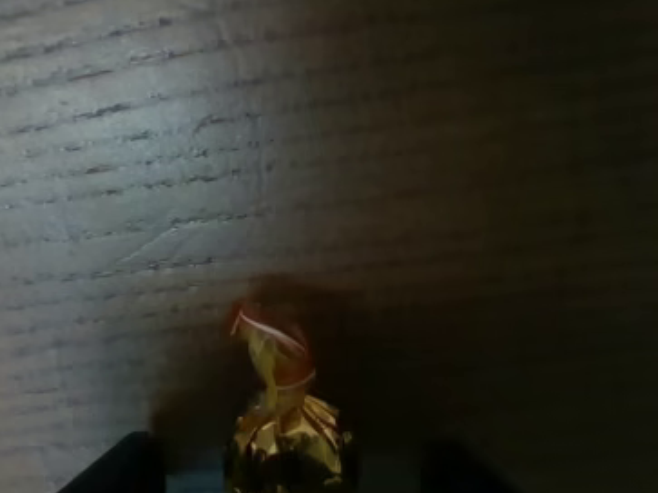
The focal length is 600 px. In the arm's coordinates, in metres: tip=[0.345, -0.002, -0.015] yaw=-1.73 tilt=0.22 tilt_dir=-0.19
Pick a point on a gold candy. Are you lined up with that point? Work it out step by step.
Gold candy: pixel (290, 466)
Where the gripper would land: (303, 438)
Gap right in the image: about -0.002 m
Gap up in the image: about 0.005 m (as if seen from straight overhead; perspective puts the point's pixel below the landing spot)
Image right, in the arm's axes = (cos(yaw), sin(yaw)) = (cos(-1.73), sin(-1.73)) = (-0.159, -0.987)
Image up, in the arm's axes = (-sin(yaw), cos(yaw)) = (0.987, -0.159)
Move = gap right * image right + gap up * image up = -0.002 * (-0.159, -0.987) + 0.005 * (0.987, -0.159) = (0.005, 0.001) m
Goal = tip + move = (0.345, -0.002) + (0.005, 0.001) = (0.350, -0.001) m
Distance to move = sqrt(0.005^2 + 0.001^2) = 0.005 m
Lined up (within 0.02 m)? 0.005 < 0.02, so yes
